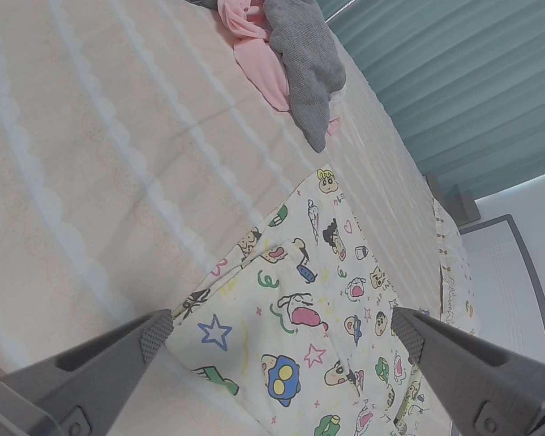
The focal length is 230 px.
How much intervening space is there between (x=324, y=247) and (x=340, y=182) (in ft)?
0.50

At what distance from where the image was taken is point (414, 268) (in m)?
0.58

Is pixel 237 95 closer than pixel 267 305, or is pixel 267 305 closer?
pixel 267 305

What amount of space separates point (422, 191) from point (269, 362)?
116.0cm

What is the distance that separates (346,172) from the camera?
44.6cm

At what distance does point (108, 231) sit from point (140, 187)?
45 millimetres

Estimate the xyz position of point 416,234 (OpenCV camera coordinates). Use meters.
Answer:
(0.489, 0.064, 0.709)

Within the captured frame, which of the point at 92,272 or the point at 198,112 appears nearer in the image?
the point at 92,272

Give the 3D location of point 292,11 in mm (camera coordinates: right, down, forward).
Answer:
(28, -307, 268)

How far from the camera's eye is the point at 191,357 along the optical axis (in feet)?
0.49

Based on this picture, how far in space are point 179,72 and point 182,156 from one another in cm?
11.8

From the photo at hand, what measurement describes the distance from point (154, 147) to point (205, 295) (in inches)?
5.37

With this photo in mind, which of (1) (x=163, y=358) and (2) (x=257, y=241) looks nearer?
(1) (x=163, y=358)

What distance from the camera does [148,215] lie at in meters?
0.17

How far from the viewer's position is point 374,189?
533 millimetres

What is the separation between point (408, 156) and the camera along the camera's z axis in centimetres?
110.5

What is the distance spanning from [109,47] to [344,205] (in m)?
0.39

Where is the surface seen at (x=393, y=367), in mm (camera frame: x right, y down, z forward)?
(227, 290, 369)

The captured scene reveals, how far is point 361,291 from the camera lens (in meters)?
0.36

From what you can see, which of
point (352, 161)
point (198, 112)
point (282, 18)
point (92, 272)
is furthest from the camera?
point (352, 161)

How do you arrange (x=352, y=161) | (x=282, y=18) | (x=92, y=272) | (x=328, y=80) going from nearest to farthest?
(x=92, y=272) < (x=282, y=18) < (x=328, y=80) < (x=352, y=161)

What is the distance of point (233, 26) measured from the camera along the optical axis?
29.0 cm

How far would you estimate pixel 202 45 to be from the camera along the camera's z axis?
27.3 cm
